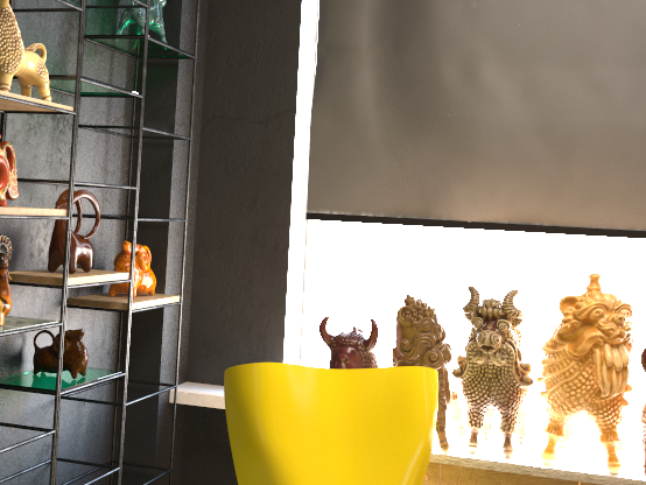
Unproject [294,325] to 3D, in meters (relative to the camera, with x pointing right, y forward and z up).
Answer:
(-0.13, 4.60, -0.36)

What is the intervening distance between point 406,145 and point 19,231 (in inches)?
65.7

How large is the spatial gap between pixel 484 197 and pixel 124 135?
1.49 m

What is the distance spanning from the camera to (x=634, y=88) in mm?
4090

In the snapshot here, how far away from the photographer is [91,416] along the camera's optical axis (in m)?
4.10

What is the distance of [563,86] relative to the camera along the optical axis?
415cm

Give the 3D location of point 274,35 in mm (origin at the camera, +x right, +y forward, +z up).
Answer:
(-210, 4447, 904)

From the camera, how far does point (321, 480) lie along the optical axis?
3.00 meters

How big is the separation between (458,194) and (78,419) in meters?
1.75

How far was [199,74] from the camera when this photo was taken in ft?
14.7

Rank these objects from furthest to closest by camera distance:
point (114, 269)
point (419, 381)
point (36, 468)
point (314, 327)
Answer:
point (314, 327) → point (114, 269) → point (36, 468) → point (419, 381)

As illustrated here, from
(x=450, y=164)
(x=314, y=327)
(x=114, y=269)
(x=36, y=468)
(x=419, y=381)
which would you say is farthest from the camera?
(x=314, y=327)

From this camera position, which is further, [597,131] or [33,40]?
[597,131]

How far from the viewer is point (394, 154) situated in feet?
14.2

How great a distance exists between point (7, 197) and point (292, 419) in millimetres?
1097

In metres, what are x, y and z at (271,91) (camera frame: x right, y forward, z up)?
(-0.22, 4.45, 0.66)

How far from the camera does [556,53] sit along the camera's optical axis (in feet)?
13.6

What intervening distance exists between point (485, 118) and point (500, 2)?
477 millimetres

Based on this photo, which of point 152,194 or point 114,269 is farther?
point 152,194

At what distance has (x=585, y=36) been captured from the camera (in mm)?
4132

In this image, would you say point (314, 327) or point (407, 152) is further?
point (314, 327)

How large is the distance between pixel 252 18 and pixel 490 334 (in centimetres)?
180

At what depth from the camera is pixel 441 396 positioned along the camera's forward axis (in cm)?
368
